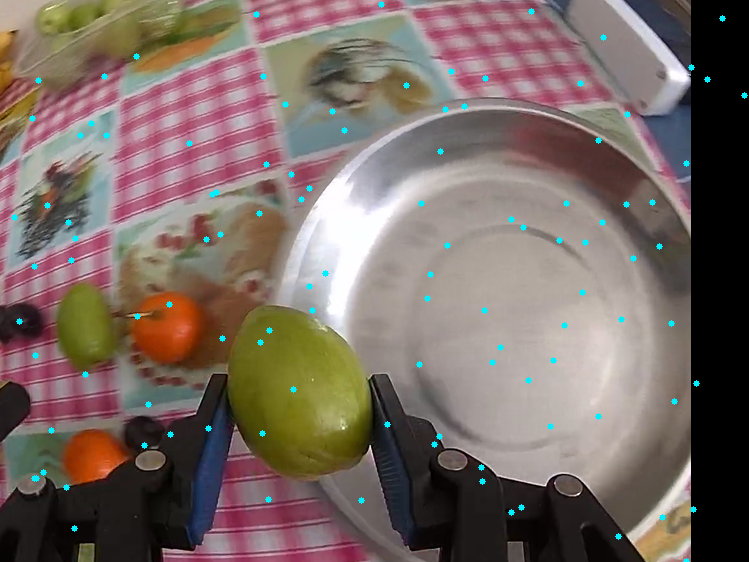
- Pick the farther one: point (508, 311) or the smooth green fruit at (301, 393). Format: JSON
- {"estimate": "point (508, 311)"}
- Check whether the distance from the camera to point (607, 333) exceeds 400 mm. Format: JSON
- {"estimate": false}
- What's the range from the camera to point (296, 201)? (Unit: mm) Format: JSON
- {"estimate_mm": 219}
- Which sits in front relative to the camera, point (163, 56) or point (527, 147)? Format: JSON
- {"estimate": "point (527, 147)"}
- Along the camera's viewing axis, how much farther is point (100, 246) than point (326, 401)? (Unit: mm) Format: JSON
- {"estimate_mm": 129}
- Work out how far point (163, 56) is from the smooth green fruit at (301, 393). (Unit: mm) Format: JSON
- {"estimate_mm": 321}
